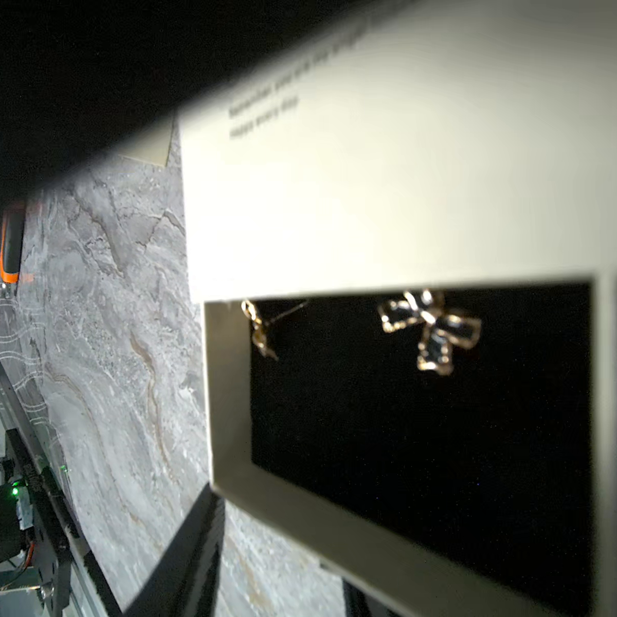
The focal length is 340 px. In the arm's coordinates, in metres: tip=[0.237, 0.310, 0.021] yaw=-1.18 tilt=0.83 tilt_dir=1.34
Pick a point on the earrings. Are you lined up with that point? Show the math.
Earrings: pixel (429, 327)
Going straight down, the gripper lands at: (318, 477)
Gap right in the picture ~ 0.034 m
Gap up in the picture ~ 0.046 m
Picture right, in the arm's axes = (cos(yaw), sin(yaw)) = (cos(-1.18), sin(-1.18)) = (0.381, -0.925)
Picture up, in the arm's axes = (-sin(yaw), cos(yaw)) = (0.925, 0.381)
Move = gap right * picture right + gap up * picture up = 0.034 * (0.381, -0.925) + 0.046 * (0.925, 0.381) = (0.056, -0.014) m
Goal = tip + move = (0.237, 0.310) + (0.056, -0.014) = (0.293, 0.296) m
Length of the move = sqrt(0.056**2 + (-0.014)**2) = 0.058 m
Lined up (within 0.02 m)? 0.058 >= 0.02, so no
